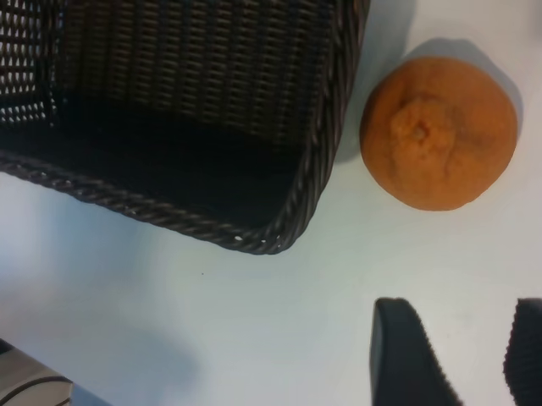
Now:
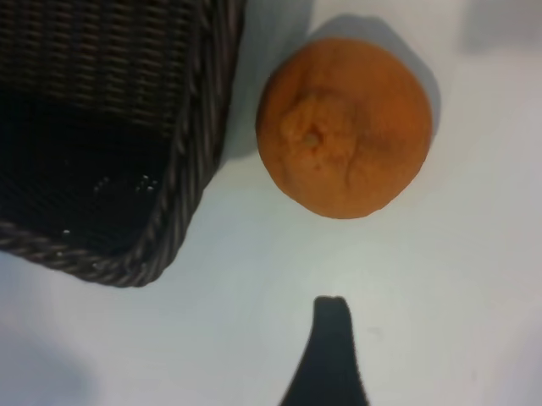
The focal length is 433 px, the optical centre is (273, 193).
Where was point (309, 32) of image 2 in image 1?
[404, 54]
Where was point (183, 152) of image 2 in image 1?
[316, 143]
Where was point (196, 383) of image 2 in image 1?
[294, 365]
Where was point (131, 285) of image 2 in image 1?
[266, 253]
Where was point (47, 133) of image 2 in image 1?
[177, 144]
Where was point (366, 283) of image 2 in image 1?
[456, 271]
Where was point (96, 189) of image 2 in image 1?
[223, 185]
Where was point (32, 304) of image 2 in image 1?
[150, 293]
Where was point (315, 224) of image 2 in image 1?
[408, 218]
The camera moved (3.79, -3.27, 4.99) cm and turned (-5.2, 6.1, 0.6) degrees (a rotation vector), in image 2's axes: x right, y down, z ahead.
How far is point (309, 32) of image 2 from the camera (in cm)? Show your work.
Same point in image 1: (404, 54)
Lens distortion: small
Without the rotation = (404, 54) rotated by (5.2, -6.1, -0.6) degrees = (357, 12)
Parallax in x = 357 - 309 = 48 px
Pixels from centre = 357 - 273 = 84 px
Depth = (focal length * move right - pixels from centre * move ahead) / parallax = (433 * 3.79 - 84 * 4.99) / 48 = (1641.07 - 419.16) / 48 = 1221.91 / 48 = 25.5 cm
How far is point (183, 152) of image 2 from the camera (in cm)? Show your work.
Same point in image 1: (316, 143)
Lens distortion: small
Without the rotation = (316, 143) rotated by (5.2, -6.1, -0.6) degrees = (269, 103)
Parallax in x = 269 - 183 = 86 px
Pixels from centre = 269 - 273 = -4 px
Depth = (focal length * move right - pixels from centre * move ahead) / parallax = (433 * 3.79 - (-4) * 4.99) / 86 = (1641.07 - (-19.96)) / 86 = 1661.03 / 86 = 19.3 cm
